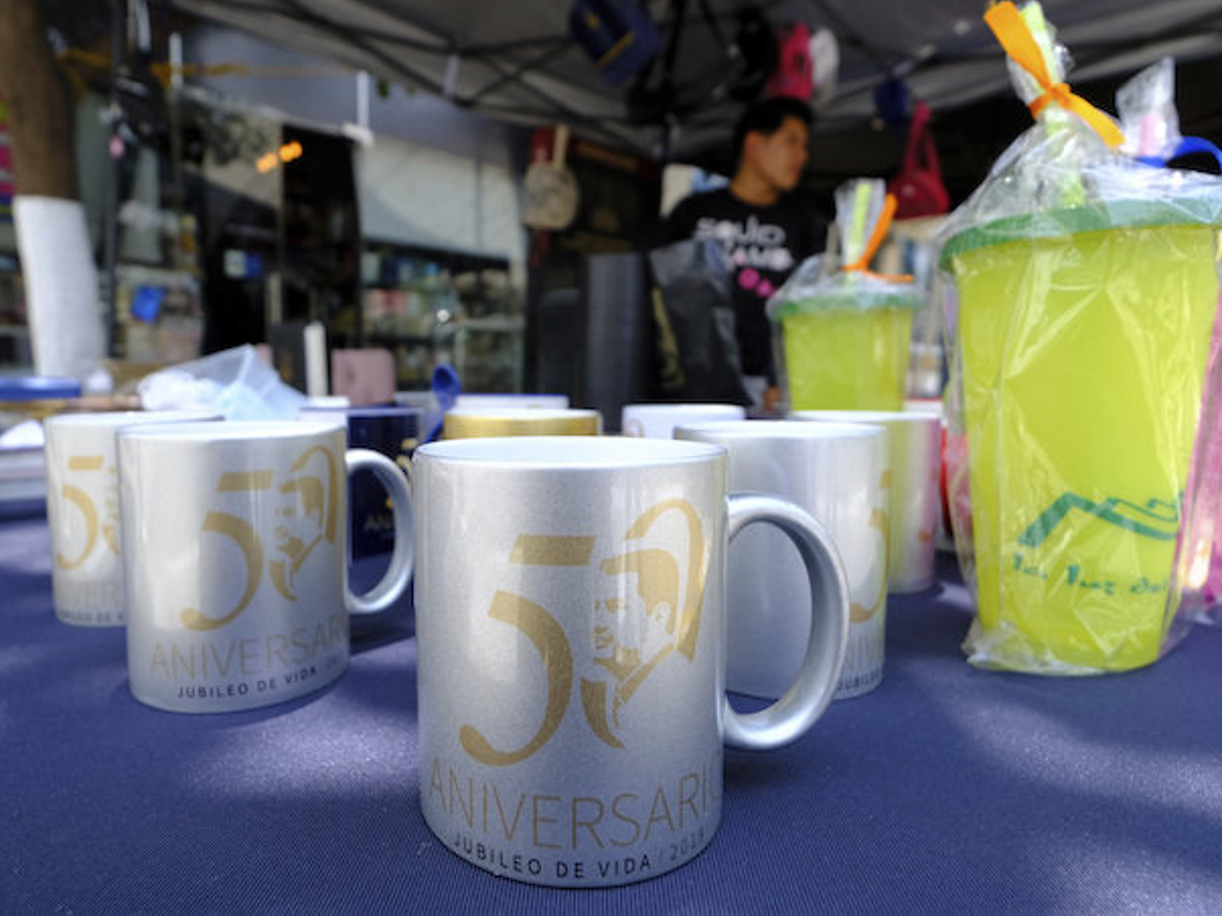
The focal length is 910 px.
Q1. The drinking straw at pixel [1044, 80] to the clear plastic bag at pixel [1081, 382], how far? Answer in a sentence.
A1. The Euclidean distance from the drinking straw at pixel [1044, 80] to the clear plastic bag at pixel [1081, 382] measures 10.4 cm.

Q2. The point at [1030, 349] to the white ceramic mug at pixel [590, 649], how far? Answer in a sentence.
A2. The Euclidean distance from the point at [1030, 349] to the white ceramic mug at pixel [590, 649] measures 20.2 cm.

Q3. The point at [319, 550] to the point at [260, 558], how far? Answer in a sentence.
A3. The Euclidean distance from the point at [319, 550] to the point at [260, 558] measures 2.0 cm.

